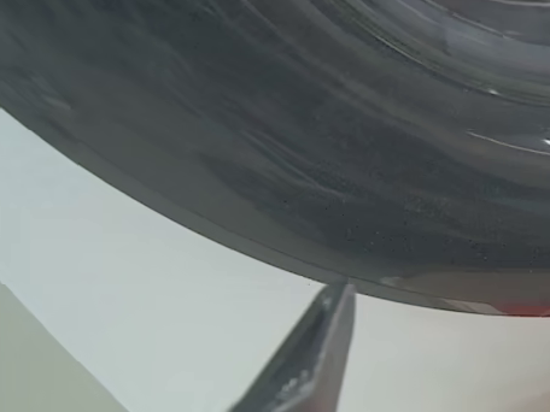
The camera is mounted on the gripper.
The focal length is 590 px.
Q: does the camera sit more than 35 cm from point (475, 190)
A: No.
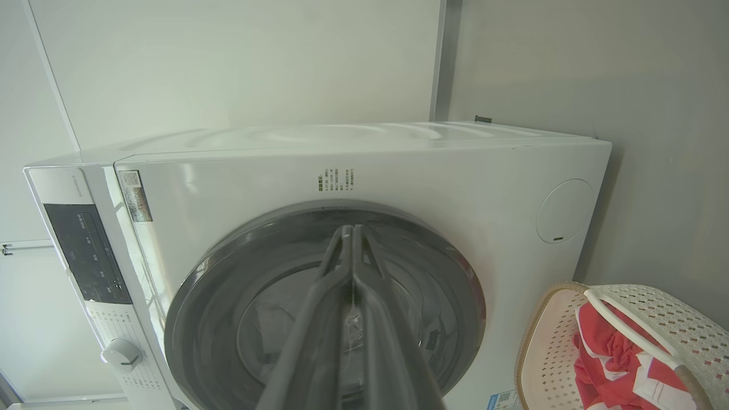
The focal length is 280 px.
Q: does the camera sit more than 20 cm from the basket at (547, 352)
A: Yes.
